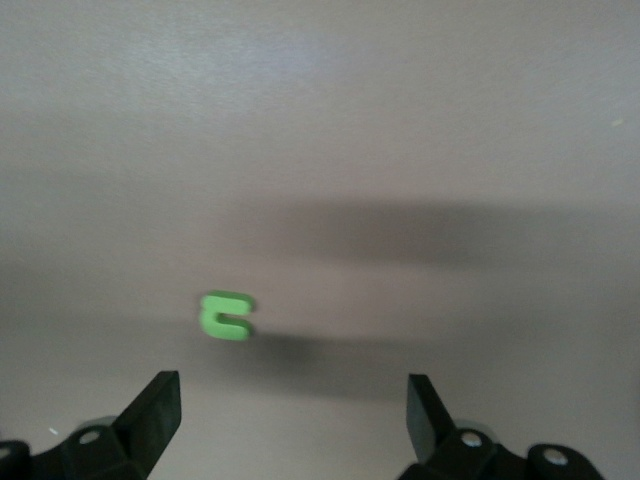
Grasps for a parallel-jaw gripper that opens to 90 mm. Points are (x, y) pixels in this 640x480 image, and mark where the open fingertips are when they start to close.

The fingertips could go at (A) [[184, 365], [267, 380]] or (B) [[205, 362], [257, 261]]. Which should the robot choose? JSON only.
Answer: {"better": "B", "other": "misses"}

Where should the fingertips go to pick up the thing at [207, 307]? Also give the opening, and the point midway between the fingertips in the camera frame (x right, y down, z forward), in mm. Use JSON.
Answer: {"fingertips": [[184, 309], [271, 317]], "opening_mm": 47, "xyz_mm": [-50, 38, 204]}

